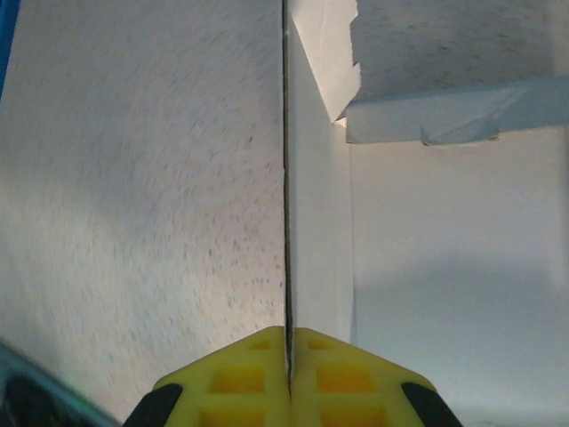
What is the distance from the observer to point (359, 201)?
258 millimetres

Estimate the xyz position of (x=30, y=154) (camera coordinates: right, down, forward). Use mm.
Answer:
(-316, -78, 426)

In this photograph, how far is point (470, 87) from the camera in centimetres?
23.1

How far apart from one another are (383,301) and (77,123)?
37.8 centimetres

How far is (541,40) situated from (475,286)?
0.161 metres

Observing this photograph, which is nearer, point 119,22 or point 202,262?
point 202,262

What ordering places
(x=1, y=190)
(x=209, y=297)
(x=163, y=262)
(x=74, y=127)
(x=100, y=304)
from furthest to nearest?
(x=1, y=190) > (x=74, y=127) > (x=100, y=304) > (x=163, y=262) > (x=209, y=297)

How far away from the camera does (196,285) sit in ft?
1.029

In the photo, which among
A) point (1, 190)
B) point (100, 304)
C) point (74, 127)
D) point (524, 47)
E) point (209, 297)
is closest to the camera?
point (524, 47)

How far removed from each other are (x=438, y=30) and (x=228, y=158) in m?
0.189

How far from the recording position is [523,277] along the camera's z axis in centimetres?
21.4

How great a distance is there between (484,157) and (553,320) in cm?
10.8

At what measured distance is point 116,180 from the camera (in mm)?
362

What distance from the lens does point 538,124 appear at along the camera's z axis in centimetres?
21.2

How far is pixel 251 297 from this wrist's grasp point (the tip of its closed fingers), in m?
0.202

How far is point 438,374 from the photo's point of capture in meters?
0.230

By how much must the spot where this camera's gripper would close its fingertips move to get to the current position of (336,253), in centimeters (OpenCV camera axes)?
(3.2, -1.1, 13.5)

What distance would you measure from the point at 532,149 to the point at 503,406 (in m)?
0.161

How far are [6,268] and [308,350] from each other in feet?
1.654

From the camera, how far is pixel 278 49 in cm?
29.3

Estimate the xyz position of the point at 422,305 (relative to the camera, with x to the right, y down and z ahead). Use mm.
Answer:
(93, 60, 236)

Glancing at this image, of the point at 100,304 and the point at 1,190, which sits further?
the point at 1,190

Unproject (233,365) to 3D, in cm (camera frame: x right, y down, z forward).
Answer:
(-1.1, 3.0, 7.1)

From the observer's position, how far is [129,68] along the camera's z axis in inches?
14.34

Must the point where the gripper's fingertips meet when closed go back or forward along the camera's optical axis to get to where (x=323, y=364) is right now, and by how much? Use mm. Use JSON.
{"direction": "back", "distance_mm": 22}

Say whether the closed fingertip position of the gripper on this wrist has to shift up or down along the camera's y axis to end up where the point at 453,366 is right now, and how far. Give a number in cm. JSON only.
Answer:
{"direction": "down", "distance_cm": 6.3}
